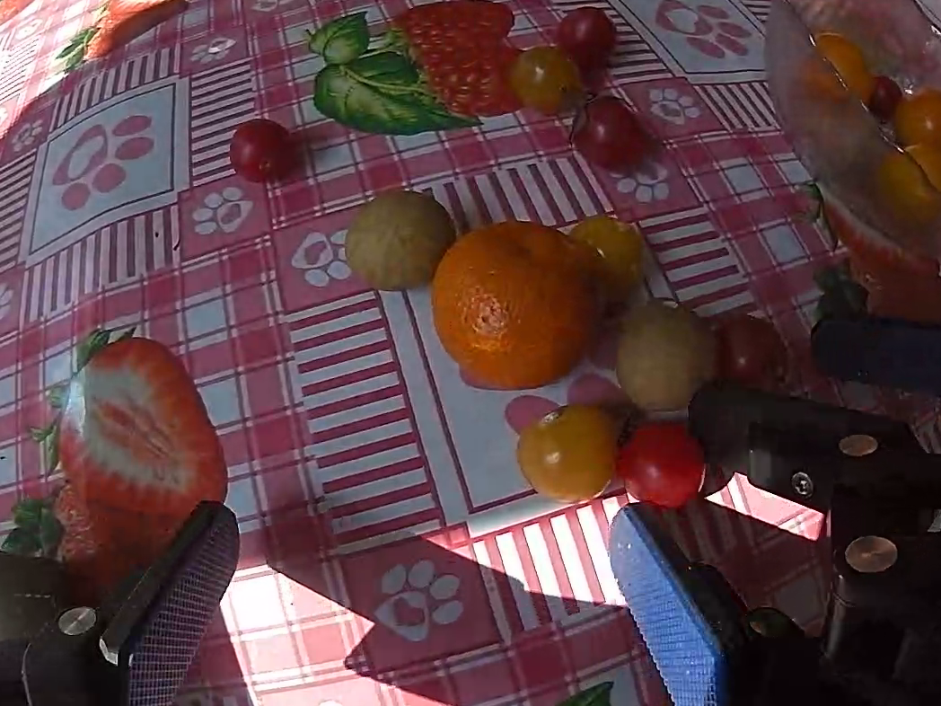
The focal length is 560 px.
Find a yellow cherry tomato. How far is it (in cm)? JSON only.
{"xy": [568, 448], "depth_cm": 11.1}
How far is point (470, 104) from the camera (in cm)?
17.2
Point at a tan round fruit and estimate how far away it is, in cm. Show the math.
Pixel: (399, 237)
Edges: (371, 284), (425, 194)
Size in pixels = √((425 - 371)² + (284 - 194)²) = 105 px
True size ≈ 2.6 cm
Depth = focal length × true size / size in pixels = 560 × 2.6 / 105 = 13.9 cm
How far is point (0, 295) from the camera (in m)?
0.158
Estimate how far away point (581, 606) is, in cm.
11.4
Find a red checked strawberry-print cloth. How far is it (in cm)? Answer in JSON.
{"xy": [414, 610], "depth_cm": 11.6}
